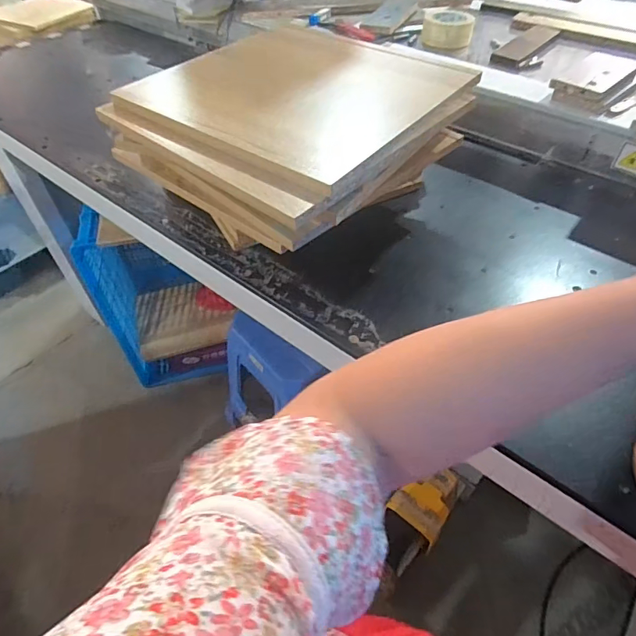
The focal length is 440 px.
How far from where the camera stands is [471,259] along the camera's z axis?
2.227 feet

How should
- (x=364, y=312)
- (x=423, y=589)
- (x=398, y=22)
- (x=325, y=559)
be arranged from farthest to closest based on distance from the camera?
(x=423, y=589), (x=398, y=22), (x=364, y=312), (x=325, y=559)

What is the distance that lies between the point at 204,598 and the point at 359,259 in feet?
1.921

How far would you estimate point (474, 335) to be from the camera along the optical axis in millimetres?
250

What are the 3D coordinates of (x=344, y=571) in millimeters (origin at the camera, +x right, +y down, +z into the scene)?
(12, 108, 190)

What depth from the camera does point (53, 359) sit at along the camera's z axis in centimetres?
174.6

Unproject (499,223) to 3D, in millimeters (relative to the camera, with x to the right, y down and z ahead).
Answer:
(311, -162, 760)

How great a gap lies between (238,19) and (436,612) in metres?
1.618

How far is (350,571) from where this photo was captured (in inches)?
7.64

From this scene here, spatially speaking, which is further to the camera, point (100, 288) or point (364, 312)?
point (100, 288)

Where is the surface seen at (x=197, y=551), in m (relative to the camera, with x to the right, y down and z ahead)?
(-0.045, 0.088, 0.167)

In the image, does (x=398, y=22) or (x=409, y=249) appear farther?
(x=398, y=22)

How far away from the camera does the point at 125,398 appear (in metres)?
1.569

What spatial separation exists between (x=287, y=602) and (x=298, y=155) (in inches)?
17.06

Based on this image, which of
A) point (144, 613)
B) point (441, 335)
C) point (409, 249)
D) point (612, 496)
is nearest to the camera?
point (144, 613)

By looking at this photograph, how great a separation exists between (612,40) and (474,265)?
744mm

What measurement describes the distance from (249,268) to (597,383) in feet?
1.709

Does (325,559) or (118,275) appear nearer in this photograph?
(325,559)

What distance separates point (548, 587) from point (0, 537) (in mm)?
1432

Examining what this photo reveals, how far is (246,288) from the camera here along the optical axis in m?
0.656

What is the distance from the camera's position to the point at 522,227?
2.457 ft

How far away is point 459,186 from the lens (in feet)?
2.699

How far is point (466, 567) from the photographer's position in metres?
1.222
